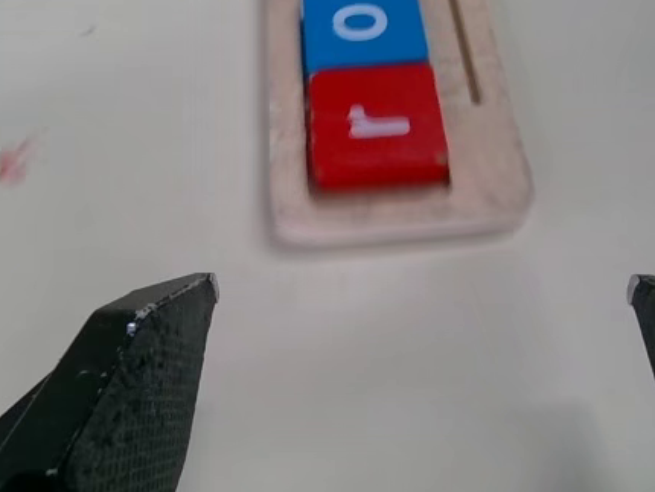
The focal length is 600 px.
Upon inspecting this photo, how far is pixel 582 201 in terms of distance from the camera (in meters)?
0.132

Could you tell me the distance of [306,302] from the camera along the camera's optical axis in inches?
4.84

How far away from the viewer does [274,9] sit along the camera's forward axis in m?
0.156

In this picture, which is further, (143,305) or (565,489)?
(565,489)

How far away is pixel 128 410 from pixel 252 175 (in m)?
0.077

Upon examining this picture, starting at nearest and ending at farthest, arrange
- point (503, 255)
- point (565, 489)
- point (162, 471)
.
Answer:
1. point (162, 471)
2. point (565, 489)
3. point (503, 255)

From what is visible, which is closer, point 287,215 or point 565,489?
point 565,489

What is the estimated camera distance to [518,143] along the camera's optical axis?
0.137m

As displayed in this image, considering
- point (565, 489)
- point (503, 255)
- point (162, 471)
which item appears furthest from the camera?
point (503, 255)

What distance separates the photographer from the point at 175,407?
0.271ft

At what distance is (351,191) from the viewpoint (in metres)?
0.133

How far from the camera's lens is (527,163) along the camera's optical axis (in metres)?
0.136

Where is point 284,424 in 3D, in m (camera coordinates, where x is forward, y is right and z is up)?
(0.107, -0.008, -0.032)

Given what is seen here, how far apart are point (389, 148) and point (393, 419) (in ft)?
0.191

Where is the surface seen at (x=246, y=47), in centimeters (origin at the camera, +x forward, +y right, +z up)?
(15.6, -2.1, 5.1)

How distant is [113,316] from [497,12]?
133 millimetres

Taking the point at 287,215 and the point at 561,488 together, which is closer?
the point at 561,488

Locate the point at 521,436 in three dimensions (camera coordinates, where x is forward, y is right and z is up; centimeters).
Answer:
(10.8, 3.6, -3.5)

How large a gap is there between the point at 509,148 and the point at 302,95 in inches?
1.98

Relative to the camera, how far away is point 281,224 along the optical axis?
0.130 meters

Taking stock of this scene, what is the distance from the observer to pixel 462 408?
0.363 ft

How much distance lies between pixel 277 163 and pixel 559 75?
3.01 inches

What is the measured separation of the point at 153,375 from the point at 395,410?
0.166 feet
